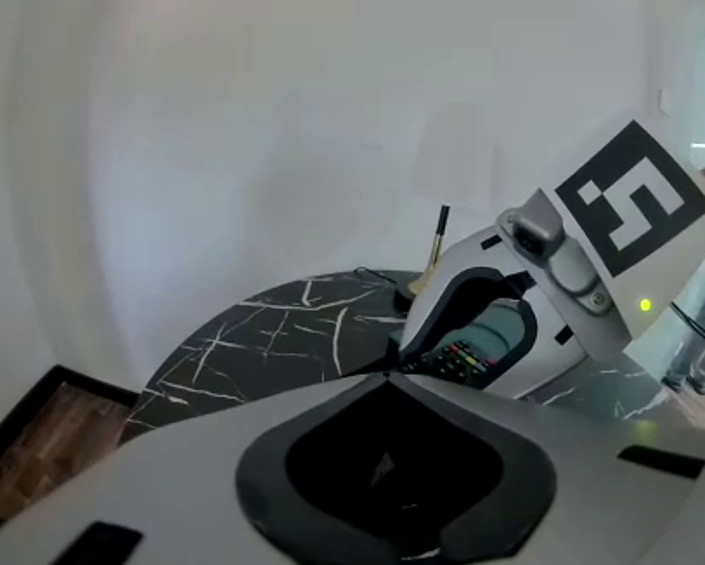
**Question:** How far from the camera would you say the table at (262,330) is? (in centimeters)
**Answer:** 41.7 centimetres

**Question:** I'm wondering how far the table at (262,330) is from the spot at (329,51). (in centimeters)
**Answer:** 57.7 centimetres

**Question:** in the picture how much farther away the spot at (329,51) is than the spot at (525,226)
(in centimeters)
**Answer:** 32.5 centimetres

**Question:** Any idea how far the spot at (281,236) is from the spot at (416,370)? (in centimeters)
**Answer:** 51.6 centimetres

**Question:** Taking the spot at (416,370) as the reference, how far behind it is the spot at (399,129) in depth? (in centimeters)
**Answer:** 33.5 centimetres

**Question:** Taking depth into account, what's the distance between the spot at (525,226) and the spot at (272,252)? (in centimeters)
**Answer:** 59.5 centimetres

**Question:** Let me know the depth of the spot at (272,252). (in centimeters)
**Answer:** 63.2 centimetres

